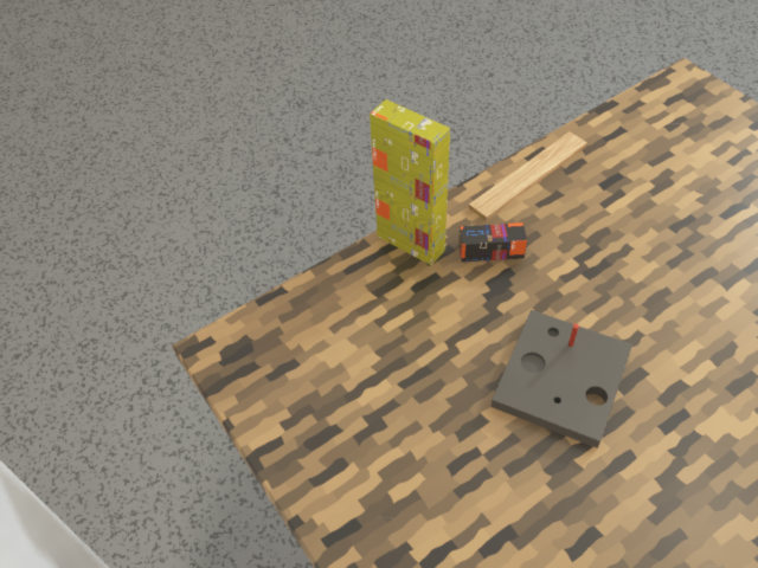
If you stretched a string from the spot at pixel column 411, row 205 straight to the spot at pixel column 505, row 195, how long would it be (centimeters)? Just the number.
16.2

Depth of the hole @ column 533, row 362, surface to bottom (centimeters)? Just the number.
0.5

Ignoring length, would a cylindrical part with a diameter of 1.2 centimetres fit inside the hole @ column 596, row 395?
yes

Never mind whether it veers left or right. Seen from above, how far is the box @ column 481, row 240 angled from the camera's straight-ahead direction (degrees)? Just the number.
90

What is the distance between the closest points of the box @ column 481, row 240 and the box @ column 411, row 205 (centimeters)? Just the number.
1.7

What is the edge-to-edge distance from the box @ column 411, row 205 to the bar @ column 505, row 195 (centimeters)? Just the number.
6.8

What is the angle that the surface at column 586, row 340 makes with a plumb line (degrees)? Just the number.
90

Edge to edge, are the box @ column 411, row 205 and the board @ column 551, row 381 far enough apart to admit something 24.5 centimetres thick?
no

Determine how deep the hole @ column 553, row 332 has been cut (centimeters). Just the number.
0.6

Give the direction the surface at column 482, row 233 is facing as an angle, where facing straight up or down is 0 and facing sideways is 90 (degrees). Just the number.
0

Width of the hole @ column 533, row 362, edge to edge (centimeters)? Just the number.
2.5

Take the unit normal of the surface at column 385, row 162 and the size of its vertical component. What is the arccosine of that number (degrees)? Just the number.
90

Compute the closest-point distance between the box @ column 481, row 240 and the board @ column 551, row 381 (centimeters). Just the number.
8.1

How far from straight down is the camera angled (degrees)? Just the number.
37

